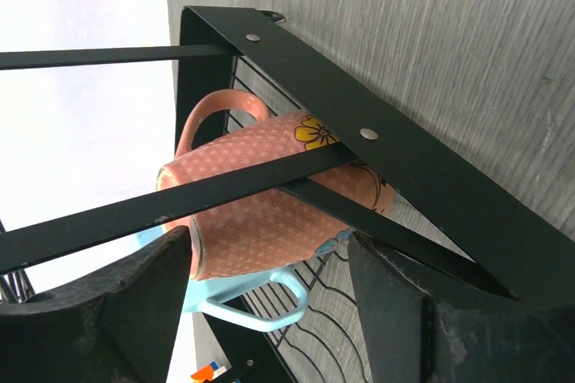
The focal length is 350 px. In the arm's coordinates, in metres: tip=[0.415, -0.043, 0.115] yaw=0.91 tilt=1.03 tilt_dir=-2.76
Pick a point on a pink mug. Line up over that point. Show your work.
Pink mug: pixel (264, 231)
Where the gripper would land: (269, 237)
Gap right in the image ≈ 0.001 m
Gap up in the image ≈ 0.005 m
Image right, in the arm's axes = (cos(yaw), sin(yaw)) = (cos(0.91), sin(0.91)) = (0.614, 0.790)
Image up, in the arm's axes = (-sin(yaw), cos(yaw)) = (-0.790, 0.614)
Move = gap right · image right + gap up · image up = 0.001 · (0.614, 0.790) + 0.005 · (-0.790, 0.614) = (-0.003, 0.004) m
Goal = tip + move = (0.415, -0.043) + (-0.003, 0.004) = (0.412, -0.039) m
Length of the move = √((-0.003)² + 0.004²) = 0.005 m
Already lined up (within 0.02 m)? 0.005 < 0.02, so yes
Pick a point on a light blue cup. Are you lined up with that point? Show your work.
Light blue cup: pixel (208, 293)
Where the gripper would land: (269, 237)
Gap right in the image ≈ -0.066 m
Gap up in the image ≈ -0.074 m
Image right, in the arm's axes = (cos(yaw), sin(yaw)) = (cos(0.91), sin(0.91)) = (0.614, 0.790)
Image up, in the arm's axes = (-sin(yaw), cos(yaw)) = (-0.790, 0.614)
Move = gap right · image right + gap up · image up = -0.066 · (0.614, 0.790) + (-0.074) · (-0.790, 0.614) = (0.018, -0.098) m
Goal = tip + move = (0.415, -0.043) + (0.018, -0.098) = (0.433, -0.141) m
Length of the move = √(0.018² + (-0.098)²) = 0.100 m
Lined up (within 0.02 m)? 0.100 ≥ 0.02, so no
